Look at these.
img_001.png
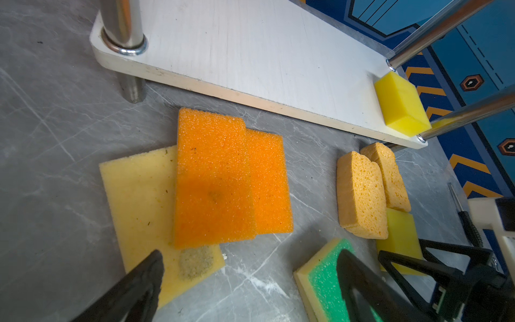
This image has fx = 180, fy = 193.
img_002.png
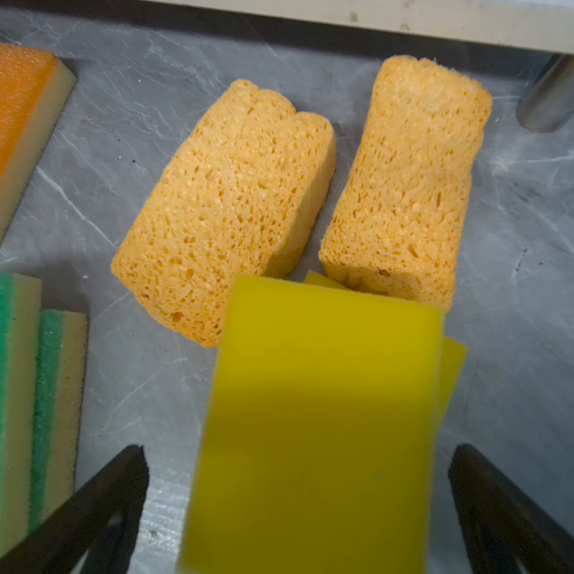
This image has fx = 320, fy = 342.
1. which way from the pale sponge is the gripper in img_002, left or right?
left
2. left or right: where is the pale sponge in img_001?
left
